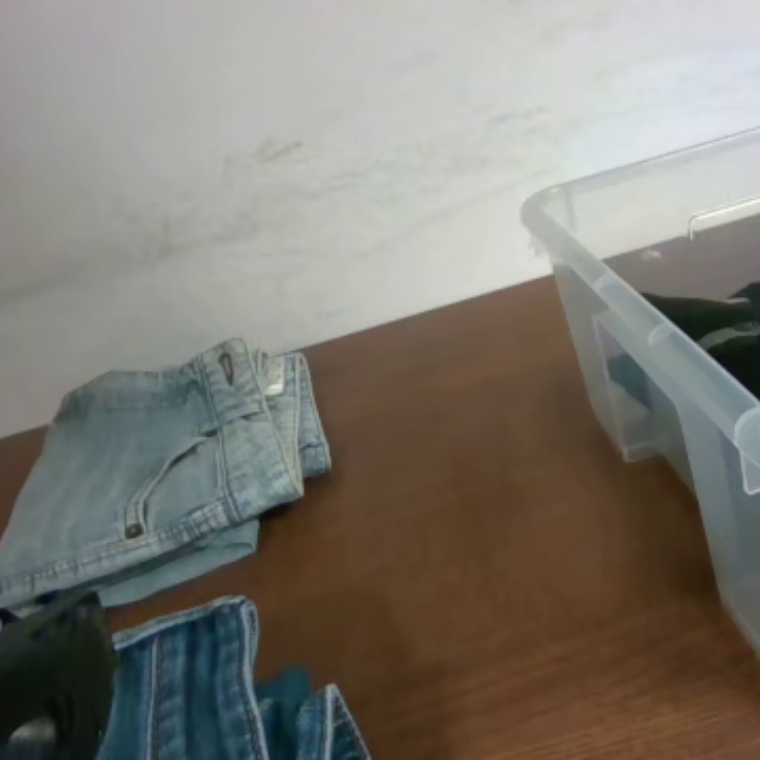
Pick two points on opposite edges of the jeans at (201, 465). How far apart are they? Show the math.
Real size ≈ 19.6 cm
Edges: (11, 516), (321, 434)
Size in pixels = √((321 - 11)² + (516 - 434)²) = 321 px
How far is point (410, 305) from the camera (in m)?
0.633
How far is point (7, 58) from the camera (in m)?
0.506
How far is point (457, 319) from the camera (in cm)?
60.6
